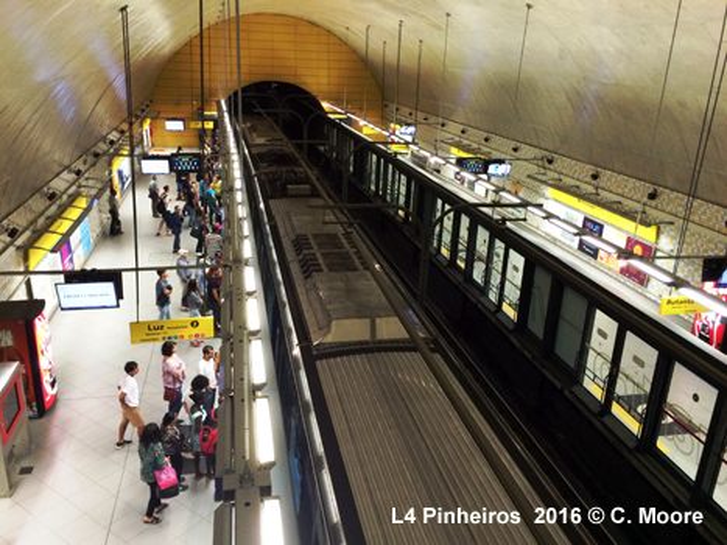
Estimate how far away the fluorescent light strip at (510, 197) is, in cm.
833.6
